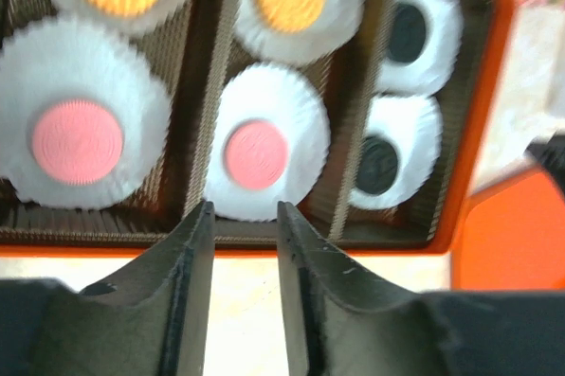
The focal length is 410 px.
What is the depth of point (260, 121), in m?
0.27
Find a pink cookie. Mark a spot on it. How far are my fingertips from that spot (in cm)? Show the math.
Where the fingertips would meet: pixel (244, 210), depth ~ 14.9 cm
Pink cookie: pixel (77, 137), depth ~ 21.2 cm
Ahead = object depth - fingertip depth = 21.2 - 14.9 = 6.3 cm
Right of the fingertips ~ -8.7 cm
Down from the fingertips ~ -2.9 cm
Total distance = sqrt(ahead**2 + right**2 + down**2) = sqrt(6.3**2 + (-8.7)**2 + (-2.9)**2) = 11.1 cm
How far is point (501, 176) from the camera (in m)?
0.43
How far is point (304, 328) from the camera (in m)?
0.07
